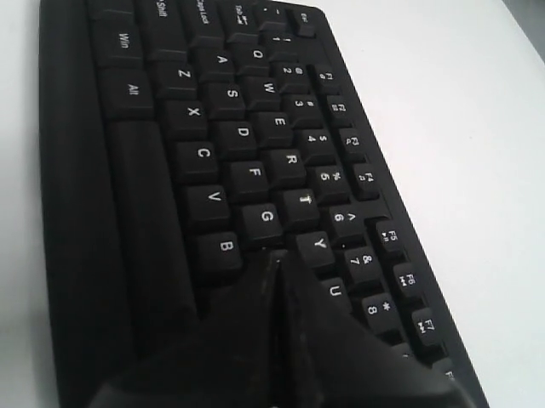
Query: How much must you move, and which ways, to put your fingers on the keyboard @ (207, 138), in inches?
Result: left by 1.0 in / up by 1.3 in / forward by 2.5 in
Query: how much do i slide the jaws over and up or down so they're lined up on the key @ (125, 91)
Measure in inches.
Result: left by 2.2 in / up by 2.0 in
Query: How far does the hand have to reach forward to get level with the key @ (125, 91), in inches?
Result: 2.4 in
